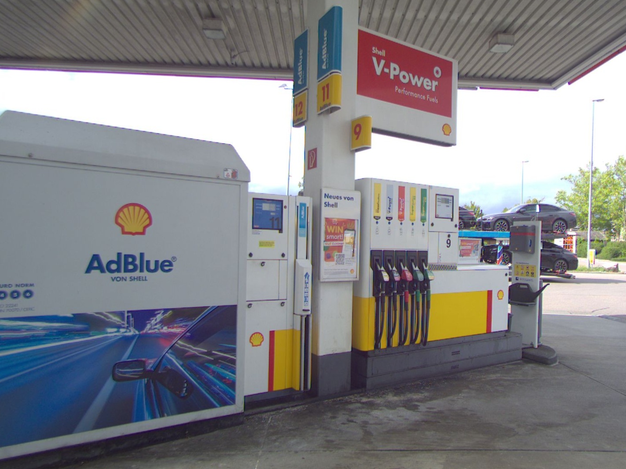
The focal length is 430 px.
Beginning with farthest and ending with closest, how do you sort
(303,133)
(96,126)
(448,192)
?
(448,192)
(303,133)
(96,126)

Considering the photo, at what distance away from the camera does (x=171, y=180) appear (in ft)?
11.1

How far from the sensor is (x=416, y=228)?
4744 mm

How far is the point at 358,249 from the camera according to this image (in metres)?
4.43

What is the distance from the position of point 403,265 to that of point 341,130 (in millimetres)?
1513

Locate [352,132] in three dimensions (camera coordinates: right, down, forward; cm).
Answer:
(40, -98, 432)

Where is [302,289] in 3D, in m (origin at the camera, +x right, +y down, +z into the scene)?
(-0.09, 0.49, 3.96)

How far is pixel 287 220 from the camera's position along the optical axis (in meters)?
4.03

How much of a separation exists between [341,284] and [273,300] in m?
0.79

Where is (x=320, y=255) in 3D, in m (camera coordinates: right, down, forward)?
(0.07, 0.20, 4.17)

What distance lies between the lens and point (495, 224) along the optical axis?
66.6 feet

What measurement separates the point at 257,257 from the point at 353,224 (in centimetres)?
108

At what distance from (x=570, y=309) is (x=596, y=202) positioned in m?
68.3

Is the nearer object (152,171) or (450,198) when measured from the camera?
(152,171)

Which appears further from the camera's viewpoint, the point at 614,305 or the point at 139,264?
the point at 614,305

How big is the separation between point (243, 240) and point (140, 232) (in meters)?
0.88

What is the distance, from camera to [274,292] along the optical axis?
13.0 feet

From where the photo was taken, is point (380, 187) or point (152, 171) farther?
point (380, 187)

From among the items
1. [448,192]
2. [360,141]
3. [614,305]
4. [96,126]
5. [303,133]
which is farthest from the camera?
[614,305]

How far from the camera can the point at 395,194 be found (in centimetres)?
460

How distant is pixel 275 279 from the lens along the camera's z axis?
3943 millimetres

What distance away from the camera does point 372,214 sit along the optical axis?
4.40 meters

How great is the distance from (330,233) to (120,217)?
1868 millimetres
